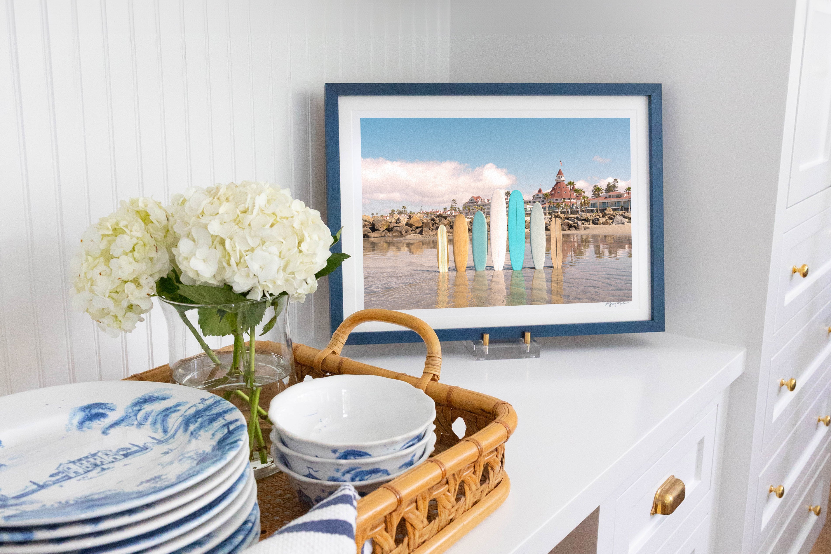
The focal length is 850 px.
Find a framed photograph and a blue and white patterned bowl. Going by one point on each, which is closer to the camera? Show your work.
Framed photograph: pixel (497, 208), depth ≈ 116.0 cm
Blue and white patterned bowl: pixel (351, 415), depth ≈ 80.5 cm
Compare the depths: 80.5 < 116.0
Answer: blue and white patterned bowl
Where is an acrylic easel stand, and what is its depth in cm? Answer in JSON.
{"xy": [503, 349], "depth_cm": 116.5}
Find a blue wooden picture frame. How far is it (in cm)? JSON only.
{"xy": [501, 91], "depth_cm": 114.3}
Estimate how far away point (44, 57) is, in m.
0.875
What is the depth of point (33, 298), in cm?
89.4
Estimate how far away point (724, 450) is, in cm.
119.0
